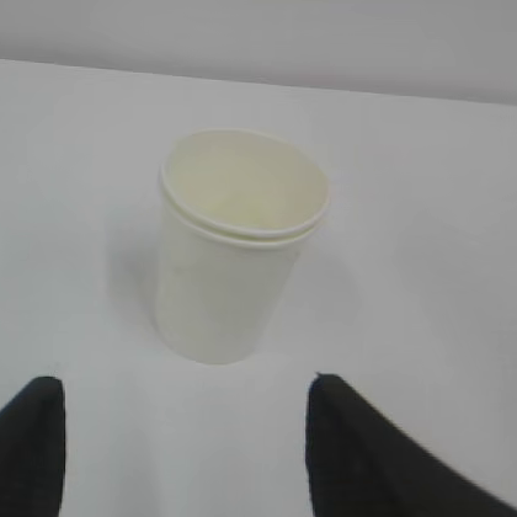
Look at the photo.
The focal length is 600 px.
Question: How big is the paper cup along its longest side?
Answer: 0.101 meters.

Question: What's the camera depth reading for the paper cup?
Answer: 0.222 meters.

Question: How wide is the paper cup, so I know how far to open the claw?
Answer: 0.057 meters.

